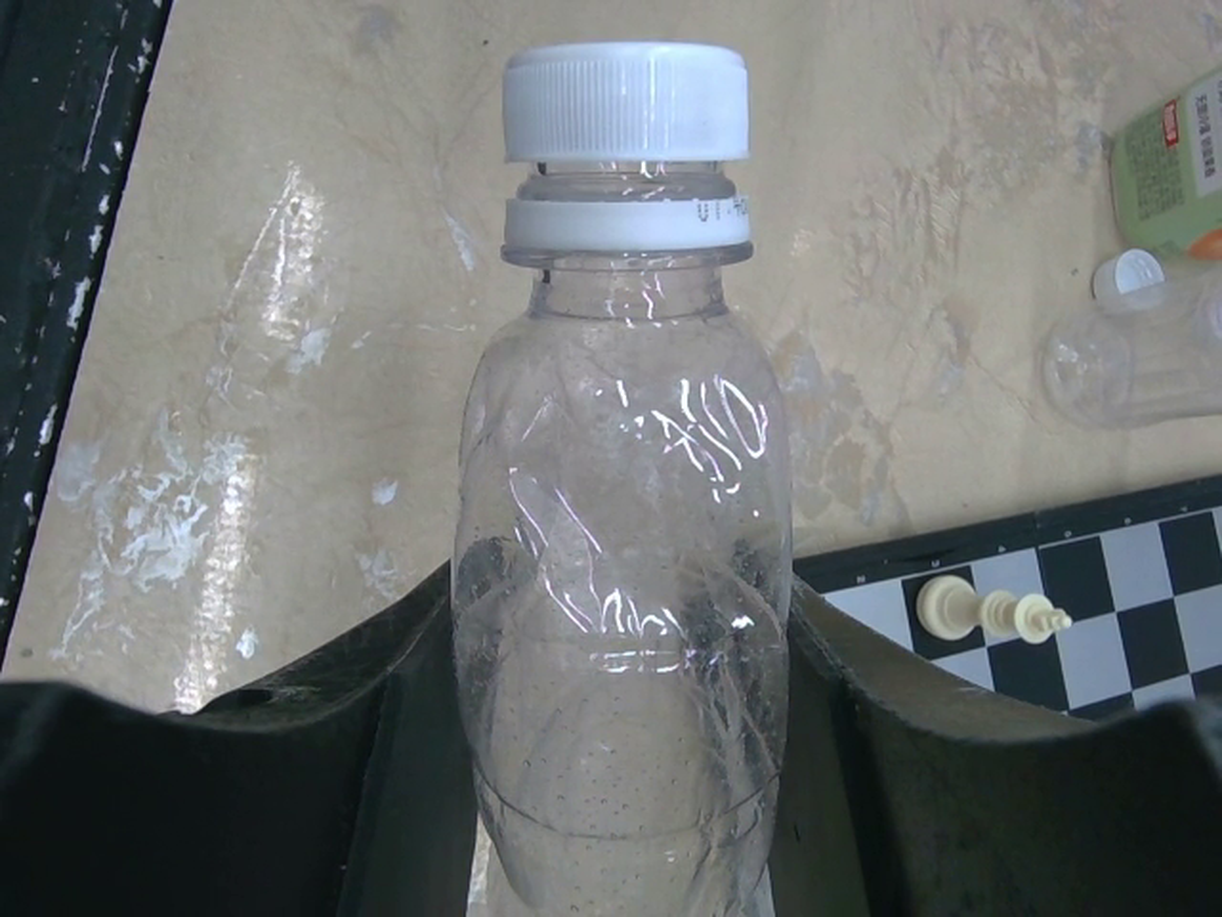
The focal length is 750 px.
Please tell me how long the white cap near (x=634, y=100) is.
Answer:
0.028 metres
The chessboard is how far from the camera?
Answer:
0.340 metres
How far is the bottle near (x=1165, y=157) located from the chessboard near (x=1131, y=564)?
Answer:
0.195 metres
